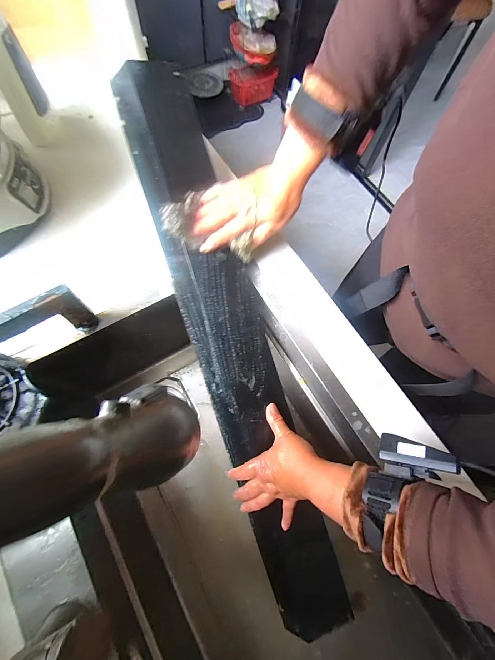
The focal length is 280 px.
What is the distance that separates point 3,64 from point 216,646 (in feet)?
3.16

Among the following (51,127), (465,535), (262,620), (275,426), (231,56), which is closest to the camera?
(465,535)

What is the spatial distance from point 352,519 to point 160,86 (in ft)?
1.96

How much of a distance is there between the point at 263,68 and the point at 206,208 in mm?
1817

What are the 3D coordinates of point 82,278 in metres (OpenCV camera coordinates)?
(-0.287, -0.088, 0.479)

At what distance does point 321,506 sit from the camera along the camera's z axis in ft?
1.02

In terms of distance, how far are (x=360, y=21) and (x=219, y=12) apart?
1815 mm

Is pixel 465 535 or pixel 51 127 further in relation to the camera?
pixel 51 127

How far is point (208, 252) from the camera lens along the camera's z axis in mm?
402

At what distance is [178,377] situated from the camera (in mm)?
581

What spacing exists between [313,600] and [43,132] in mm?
900

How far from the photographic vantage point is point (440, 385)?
349 mm

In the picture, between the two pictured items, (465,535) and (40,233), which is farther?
(40,233)

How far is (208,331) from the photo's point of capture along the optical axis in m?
0.40

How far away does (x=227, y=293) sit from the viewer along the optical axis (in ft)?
1.36

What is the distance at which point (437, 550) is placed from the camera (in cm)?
21.4

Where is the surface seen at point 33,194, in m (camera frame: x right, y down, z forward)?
(-0.334, -0.209, 0.433)

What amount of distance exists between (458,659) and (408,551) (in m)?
0.42

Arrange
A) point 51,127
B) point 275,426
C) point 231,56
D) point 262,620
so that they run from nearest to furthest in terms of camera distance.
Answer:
point 275,426
point 262,620
point 51,127
point 231,56

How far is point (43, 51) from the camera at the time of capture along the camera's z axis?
0.65 metres

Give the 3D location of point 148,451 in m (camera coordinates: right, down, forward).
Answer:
(-0.050, 0.061, 0.136)

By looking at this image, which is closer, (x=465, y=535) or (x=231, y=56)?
(x=465, y=535)

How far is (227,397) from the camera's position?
0.41 m
